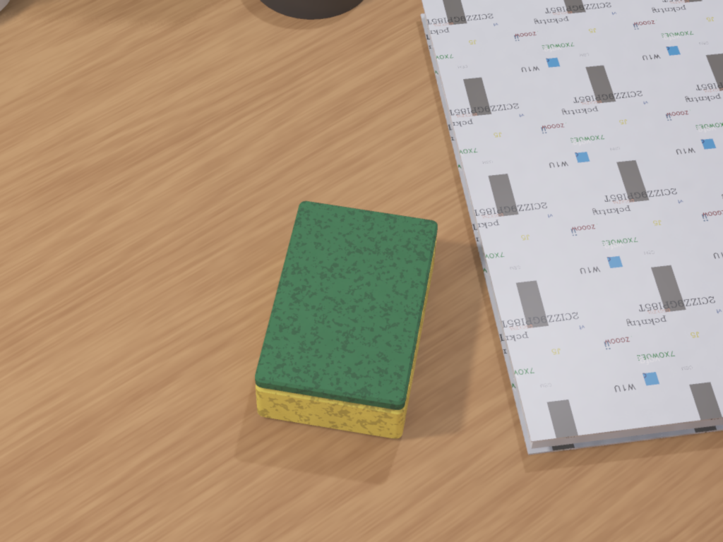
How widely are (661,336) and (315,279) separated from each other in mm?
143

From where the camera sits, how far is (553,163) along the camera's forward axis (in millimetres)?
654

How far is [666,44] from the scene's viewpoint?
69.8cm

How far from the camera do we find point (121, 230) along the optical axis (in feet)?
2.11

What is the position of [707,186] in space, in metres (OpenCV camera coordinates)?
(0.152, -0.037, 0.648)

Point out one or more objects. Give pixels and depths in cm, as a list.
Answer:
- sponge (347, 320): 58.2 cm

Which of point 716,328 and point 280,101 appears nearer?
point 716,328

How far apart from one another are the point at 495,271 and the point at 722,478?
125 mm

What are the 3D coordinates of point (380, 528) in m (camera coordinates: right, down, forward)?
(0.007, 0.098, 0.562)

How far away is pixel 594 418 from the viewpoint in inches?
22.79

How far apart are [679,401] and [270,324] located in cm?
16.5

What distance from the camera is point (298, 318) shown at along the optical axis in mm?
582

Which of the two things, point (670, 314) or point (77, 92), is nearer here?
point (670, 314)

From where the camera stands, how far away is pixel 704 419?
0.58 m

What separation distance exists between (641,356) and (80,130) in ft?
0.90

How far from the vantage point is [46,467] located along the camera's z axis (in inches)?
22.62

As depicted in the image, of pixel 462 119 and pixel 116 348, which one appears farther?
pixel 462 119

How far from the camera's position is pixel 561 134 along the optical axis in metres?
0.66
